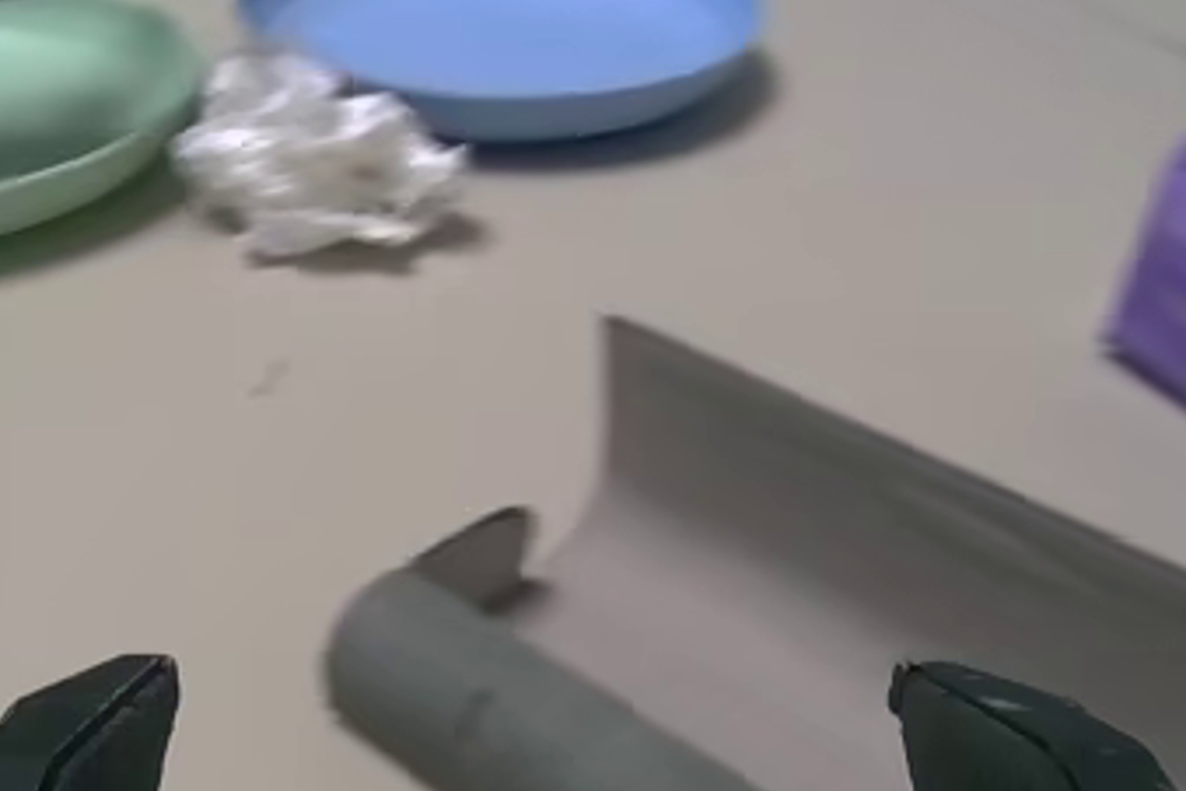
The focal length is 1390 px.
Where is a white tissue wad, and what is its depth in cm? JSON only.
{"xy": [313, 166], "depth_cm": 38.7}
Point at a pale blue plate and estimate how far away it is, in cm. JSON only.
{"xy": [516, 26], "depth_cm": 52.8}
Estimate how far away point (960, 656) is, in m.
0.26
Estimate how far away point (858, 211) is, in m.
0.42
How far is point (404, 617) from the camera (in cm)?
24.8
